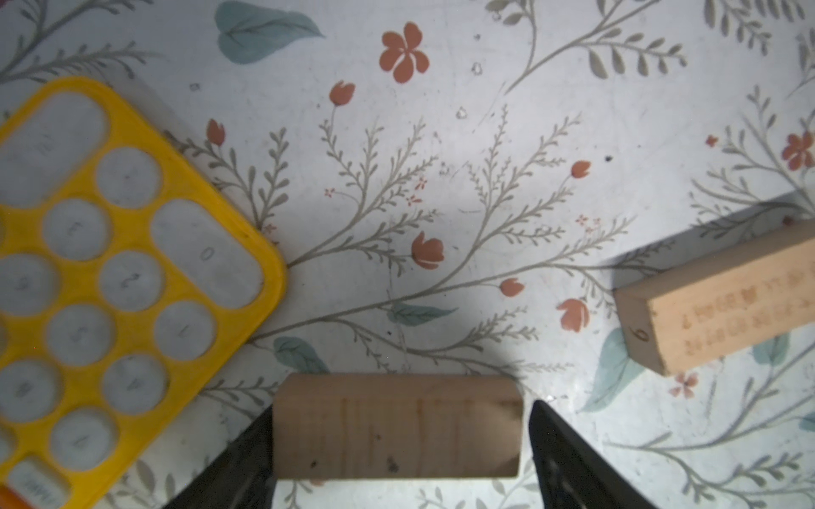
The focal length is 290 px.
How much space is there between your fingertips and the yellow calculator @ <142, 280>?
0.088 m

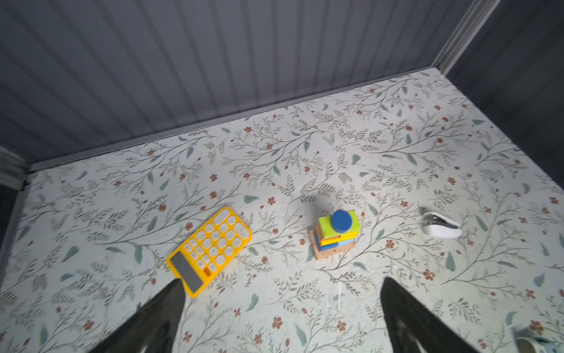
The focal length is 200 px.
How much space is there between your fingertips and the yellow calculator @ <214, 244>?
0.310 m

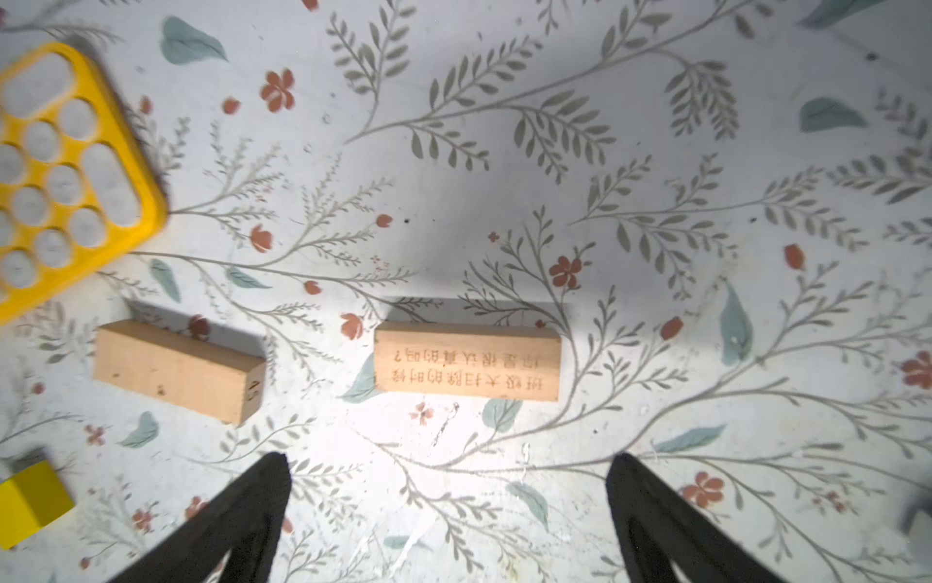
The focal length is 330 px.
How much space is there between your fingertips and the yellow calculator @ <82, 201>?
0.190 m

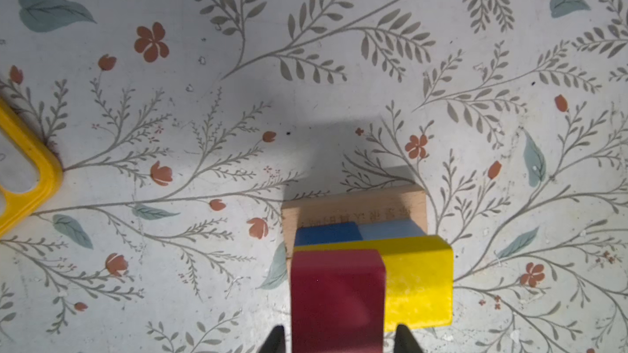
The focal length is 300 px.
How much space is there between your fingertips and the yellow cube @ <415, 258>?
0.039 m

